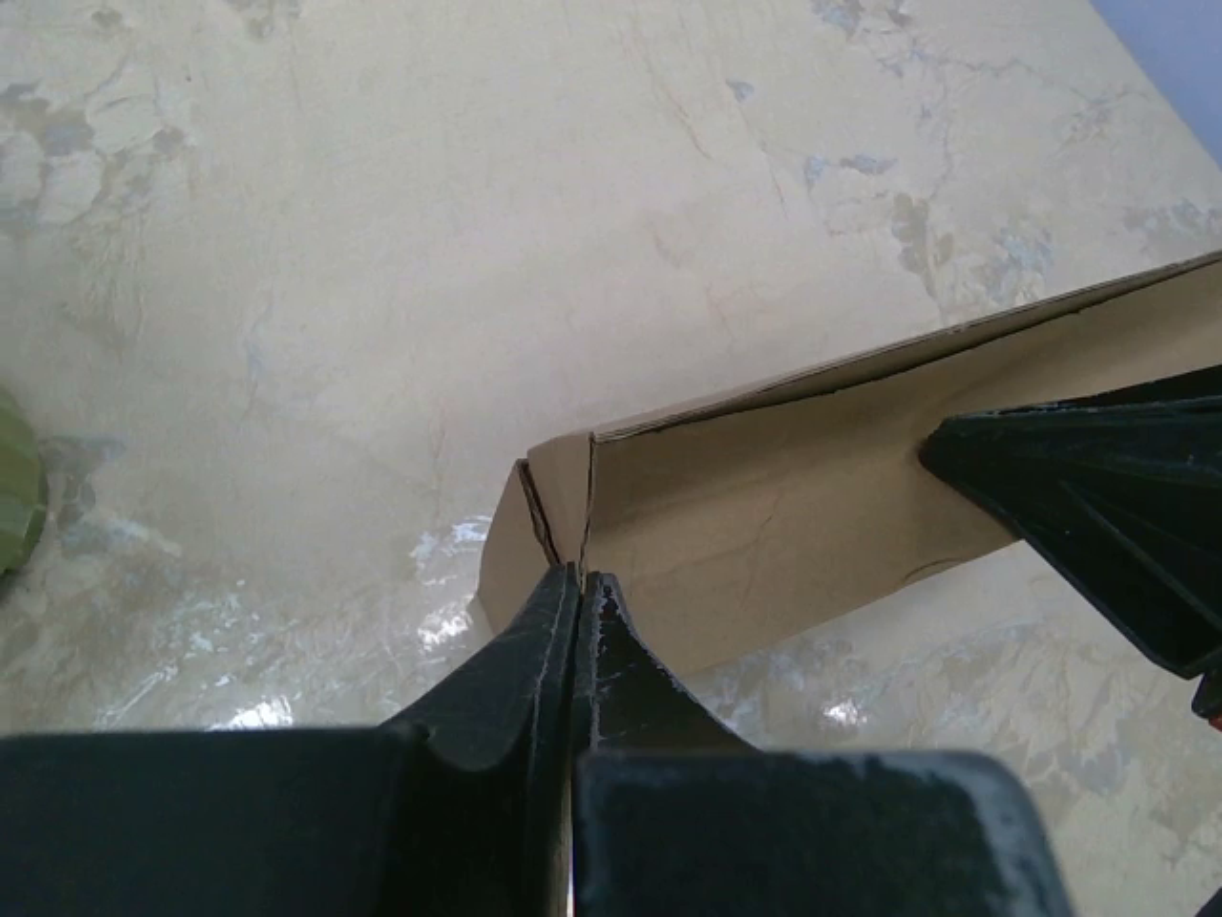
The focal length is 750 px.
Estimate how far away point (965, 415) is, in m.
0.199
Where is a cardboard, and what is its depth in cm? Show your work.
Pixel: (757, 511)
Endpoints: (833, 365), (896, 588)
Size in pixels = √((896 - 833)² + (588 - 365)²) = 232 px
Physical size ≈ 6.1 cm
Distance = focal length × physical size / size in pixels = 750 × 6.1 / 232 = 19.7 cm
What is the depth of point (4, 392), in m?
0.292
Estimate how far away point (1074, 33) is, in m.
0.561
